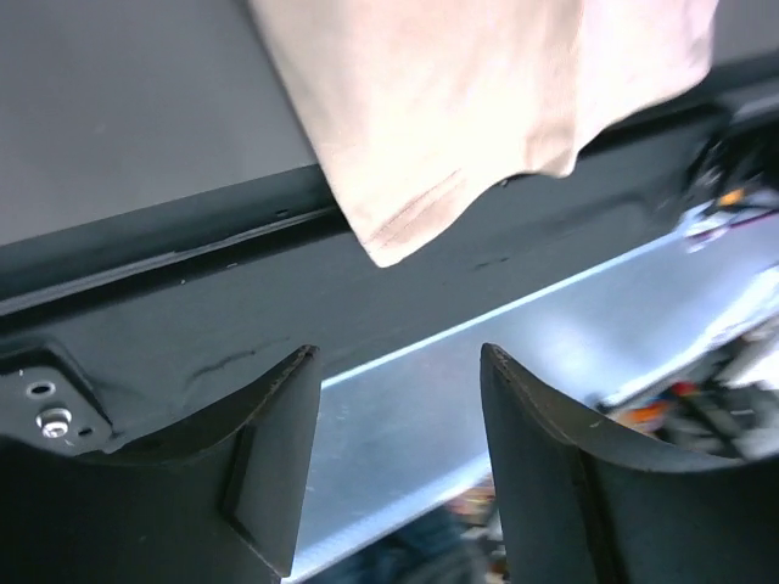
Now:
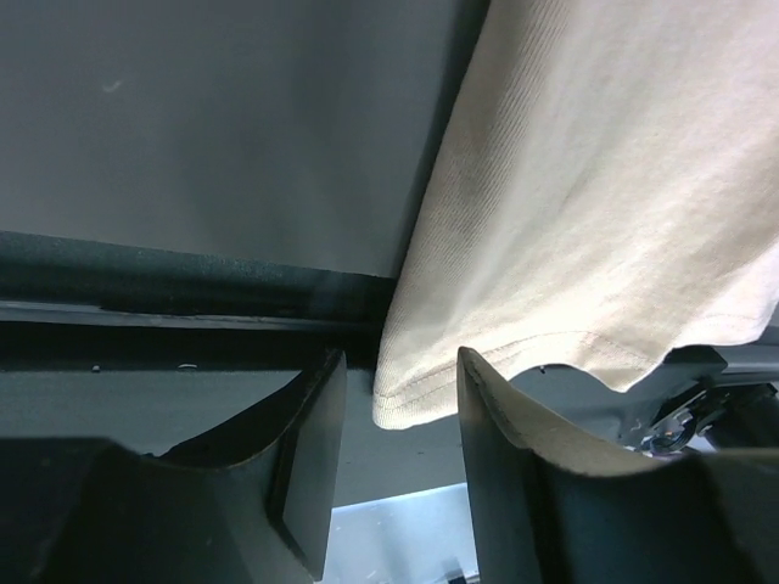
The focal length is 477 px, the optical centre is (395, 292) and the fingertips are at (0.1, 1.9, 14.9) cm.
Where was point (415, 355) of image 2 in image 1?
[370, 207]
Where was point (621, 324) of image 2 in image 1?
[536, 120]
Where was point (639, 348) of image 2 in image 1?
[557, 134]
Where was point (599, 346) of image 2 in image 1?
[532, 145]
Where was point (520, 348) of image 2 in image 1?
[463, 175]
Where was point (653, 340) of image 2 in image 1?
[563, 122]
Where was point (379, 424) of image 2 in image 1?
[377, 264]
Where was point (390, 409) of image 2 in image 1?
[375, 251]
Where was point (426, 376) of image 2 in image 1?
[392, 220]
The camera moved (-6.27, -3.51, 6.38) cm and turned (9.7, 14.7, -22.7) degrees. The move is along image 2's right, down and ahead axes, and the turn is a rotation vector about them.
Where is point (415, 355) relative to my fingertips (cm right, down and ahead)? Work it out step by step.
In image 1: (370, 207)
Lens distortion: small
Corrected for the turn = (370, 207) rotated by (-9.7, -14.7, 22.7) degrees = (268, 258)
Disparity in x = 268 - 415 = -147 px
Pixels from centre = 268 - 395 = -127 px
Depth = (focal length * move right - pixels from centre * move ahead) / disparity = (477 * (-6.27) - (-127) * 6.38) / (-147) = (-2990.79 - (-810.26)) / (-147) = -2180.53 / (-147) = 14.8 cm
Right of the camera = (x - centre x) * depth / focal length = (415 - 395) * 14.8 / 477 = 0.6 cm
Down from the camera = (y - centre y) * depth / focal length = (355 - 292) * 14.8 / 477 = 2.0 cm
From the fingertips = (right, down, depth) - fingertips = (0.6, 2.0, 14.8) - (0.1, 1.9, 14.9) = (0.5, 0.1, -0.1) cm
Is that point where the fingertips would close? yes
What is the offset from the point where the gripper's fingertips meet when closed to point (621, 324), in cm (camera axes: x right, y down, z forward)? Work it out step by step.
In image 1: (536, 120)
Lens distortion: small
Corrected for the turn = (536, 120) rotated by (-9.7, -14.7, 22.7) degrees = (445, 250)
Disparity in x = 445 - 621 = -176 px
Pixels from centre = 445 - 395 = 50 px
Depth = (focal length * move right - pixels from centre * move ahead) / disparity = (477 * (-6.27) - 50 * 6.38) / (-176) = (-2990.79 - 319) / (-176) = -3309.79 / (-176) = 18.8 cm
Right of the camera = (x - centre x) * depth / focal length = (621 - 395) * 18.8 / 477 = 8.9 cm
Down from the camera = (y - centre y) * depth / focal length = (324 - 292) * 18.8 / 477 = 1.3 cm
From the fingertips = (right, down, depth) - fingertips = (8.9, 1.3, 18.8) - (0.1, 1.9, 14.9) = (8.8, -0.6, 3.9) cm
Is that point where the fingertips would close? no
